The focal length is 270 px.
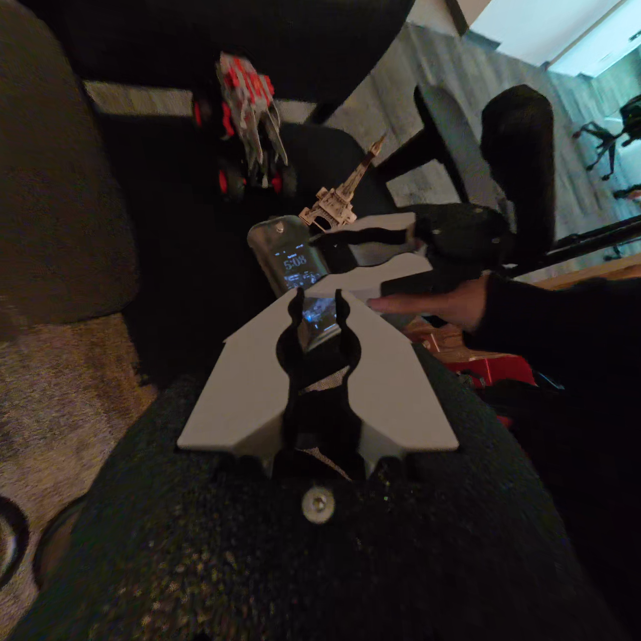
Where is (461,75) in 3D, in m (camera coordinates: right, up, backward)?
(1.090, 1.885, -2.073)

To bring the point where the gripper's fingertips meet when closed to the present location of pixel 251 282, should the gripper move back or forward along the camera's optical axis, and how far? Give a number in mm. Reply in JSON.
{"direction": "forward", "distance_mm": 252}

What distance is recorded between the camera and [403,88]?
5.509 ft

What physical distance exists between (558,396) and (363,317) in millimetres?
254

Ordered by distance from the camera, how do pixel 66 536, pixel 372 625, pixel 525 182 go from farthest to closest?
pixel 66 536 → pixel 525 182 → pixel 372 625

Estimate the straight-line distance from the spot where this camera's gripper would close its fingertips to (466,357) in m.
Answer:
0.96

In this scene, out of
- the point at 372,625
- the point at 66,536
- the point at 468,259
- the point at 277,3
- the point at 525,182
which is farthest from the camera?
the point at 66,536

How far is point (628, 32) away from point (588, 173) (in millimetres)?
1588

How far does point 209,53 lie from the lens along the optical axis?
36.6 cm

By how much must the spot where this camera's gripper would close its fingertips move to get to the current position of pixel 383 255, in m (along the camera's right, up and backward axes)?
(0.126, 0.115, -0.382)

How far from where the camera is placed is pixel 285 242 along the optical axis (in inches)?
17.06

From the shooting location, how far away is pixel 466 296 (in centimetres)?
24.9

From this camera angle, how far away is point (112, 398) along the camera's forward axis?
0.74 meters

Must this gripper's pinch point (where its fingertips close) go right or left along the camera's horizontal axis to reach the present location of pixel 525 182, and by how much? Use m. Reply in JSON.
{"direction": "right", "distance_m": 0.130}

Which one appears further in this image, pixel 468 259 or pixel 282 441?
pixel 468 259

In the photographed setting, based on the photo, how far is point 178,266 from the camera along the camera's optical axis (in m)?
0.36

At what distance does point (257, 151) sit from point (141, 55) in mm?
175

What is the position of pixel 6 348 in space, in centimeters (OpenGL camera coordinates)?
(-77.4, -7.0, -66.3)

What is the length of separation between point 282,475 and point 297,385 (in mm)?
143

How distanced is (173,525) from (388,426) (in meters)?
0.05

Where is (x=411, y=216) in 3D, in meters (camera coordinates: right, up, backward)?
(0.083, 0.094, -0.245)

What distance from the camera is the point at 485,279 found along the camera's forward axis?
0.25 meters

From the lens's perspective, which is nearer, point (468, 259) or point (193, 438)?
point (193, 438)

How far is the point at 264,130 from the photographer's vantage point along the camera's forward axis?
1.281ft

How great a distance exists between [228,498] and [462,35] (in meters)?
3.42

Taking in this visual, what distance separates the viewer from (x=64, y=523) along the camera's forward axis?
0.63 meters

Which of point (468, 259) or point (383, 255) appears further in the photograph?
point (383, 255)
